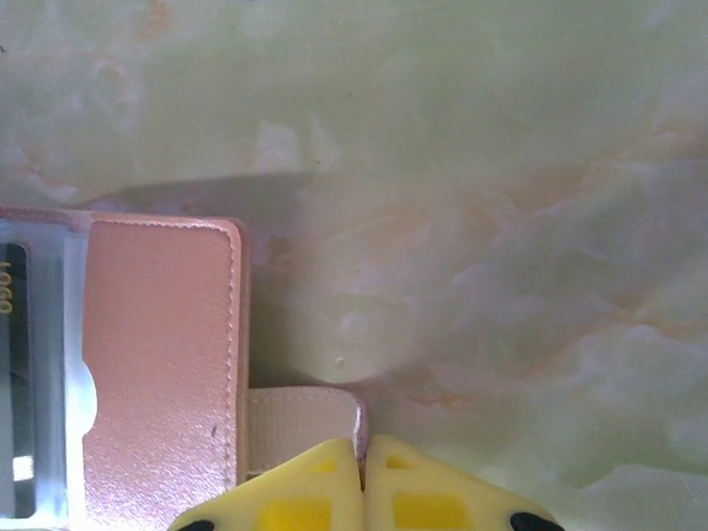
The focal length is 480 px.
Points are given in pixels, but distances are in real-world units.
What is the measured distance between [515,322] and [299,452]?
0.061 metres

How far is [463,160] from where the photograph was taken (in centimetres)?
10.6

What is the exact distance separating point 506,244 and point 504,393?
0.032m

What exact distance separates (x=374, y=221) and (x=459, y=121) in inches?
1.15

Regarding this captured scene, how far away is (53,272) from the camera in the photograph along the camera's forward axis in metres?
0.133

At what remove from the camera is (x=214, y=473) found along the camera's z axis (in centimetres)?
11.0

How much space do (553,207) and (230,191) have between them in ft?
0.262

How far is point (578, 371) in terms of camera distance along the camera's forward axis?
9.9 cm

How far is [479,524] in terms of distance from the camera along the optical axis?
0.061m

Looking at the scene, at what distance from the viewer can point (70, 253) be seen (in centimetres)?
13.0

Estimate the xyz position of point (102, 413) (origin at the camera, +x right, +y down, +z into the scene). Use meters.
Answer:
(-0.063, 0.037, 0.118)

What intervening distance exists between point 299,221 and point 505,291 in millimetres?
52

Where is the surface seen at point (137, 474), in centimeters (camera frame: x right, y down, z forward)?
(-5.3, 5.1, 11.5)

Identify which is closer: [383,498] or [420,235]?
[383,498]

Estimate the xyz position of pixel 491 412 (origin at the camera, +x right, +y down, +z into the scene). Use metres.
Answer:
(0.030, 0.032, 0.105)

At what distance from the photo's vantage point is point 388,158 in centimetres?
11.2

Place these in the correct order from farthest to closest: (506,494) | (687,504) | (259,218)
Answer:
(259,218)
(687,504)
(506,494)

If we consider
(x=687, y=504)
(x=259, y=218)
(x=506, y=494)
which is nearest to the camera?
(x=506, y=494)

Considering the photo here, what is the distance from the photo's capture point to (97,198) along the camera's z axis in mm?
146

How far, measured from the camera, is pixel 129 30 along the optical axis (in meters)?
0.139

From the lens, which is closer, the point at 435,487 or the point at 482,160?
the point at 435,487

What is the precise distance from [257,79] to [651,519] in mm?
133
